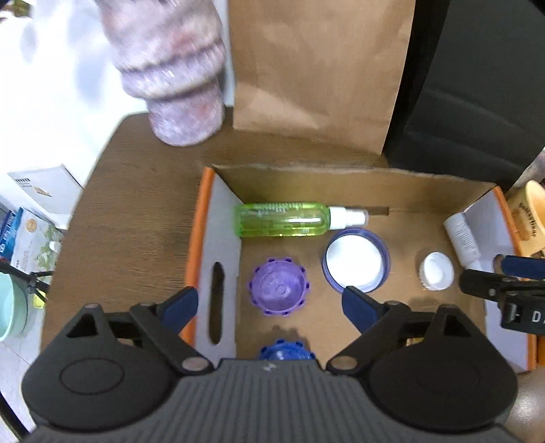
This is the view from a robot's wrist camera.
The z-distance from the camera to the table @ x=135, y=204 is 0.28 metres.
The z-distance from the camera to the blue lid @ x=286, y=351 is 0.19 metres.
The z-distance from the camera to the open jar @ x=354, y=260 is 0.24 metres.
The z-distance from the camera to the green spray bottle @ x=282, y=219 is 0.24 metres.
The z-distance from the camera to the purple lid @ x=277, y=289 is 0.22 metres.
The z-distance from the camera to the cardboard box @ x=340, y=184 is 0.24 metres.
